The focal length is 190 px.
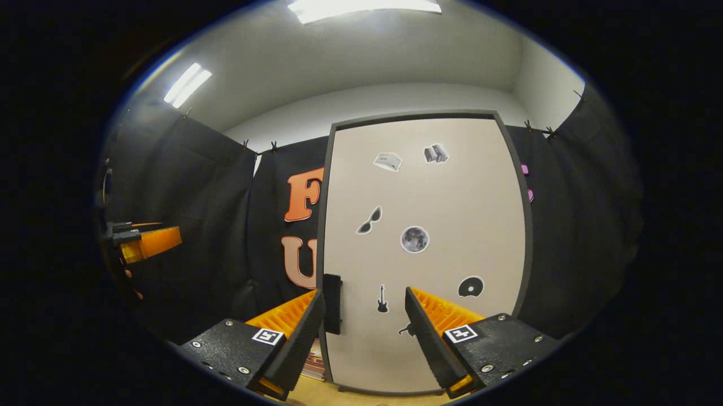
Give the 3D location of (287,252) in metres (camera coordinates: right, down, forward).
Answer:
(-0.348, 0.237, 0.759)

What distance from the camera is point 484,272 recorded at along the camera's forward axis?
0.22m

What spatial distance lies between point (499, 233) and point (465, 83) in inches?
69.77

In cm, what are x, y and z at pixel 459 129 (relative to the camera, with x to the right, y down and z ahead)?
(18.1, -16.6, 27.8)

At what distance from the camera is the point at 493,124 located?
0.26 m

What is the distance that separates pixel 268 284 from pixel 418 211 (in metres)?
0.86

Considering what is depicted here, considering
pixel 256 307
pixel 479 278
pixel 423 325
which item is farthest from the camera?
pixel 256 307

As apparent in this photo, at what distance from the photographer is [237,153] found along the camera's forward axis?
3.099 ft

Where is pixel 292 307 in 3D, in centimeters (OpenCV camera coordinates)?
(-5.1, 8.2, 10.5)

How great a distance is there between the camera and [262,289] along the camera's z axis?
2.477ft

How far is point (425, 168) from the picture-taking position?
0.29m

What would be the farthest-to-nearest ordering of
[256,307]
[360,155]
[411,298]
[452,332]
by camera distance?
[256,307] → [360,155] → [411,298] → [452,332]

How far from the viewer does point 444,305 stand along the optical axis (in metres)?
0.10

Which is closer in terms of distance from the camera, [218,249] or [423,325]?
[423,325]

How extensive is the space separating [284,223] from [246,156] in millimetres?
633

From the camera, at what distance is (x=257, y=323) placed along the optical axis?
0.245 ft

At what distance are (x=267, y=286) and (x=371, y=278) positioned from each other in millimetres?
767

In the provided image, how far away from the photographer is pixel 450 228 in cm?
25.6

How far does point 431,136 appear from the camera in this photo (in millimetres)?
294

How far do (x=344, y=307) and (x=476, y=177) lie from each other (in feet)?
1.12

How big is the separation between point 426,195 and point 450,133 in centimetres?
14.7

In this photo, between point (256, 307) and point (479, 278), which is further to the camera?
point (256, 307)

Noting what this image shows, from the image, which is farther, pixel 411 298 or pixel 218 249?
pixel 218 249
